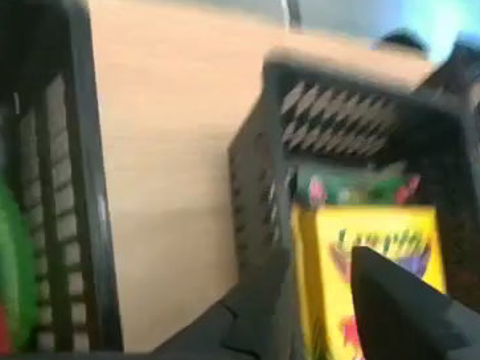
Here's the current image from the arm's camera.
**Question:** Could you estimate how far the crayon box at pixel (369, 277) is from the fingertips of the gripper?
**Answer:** The straight-line distance between the gripper tips and the crayon box at pixel (369, 277) is 2.4 centimeters.

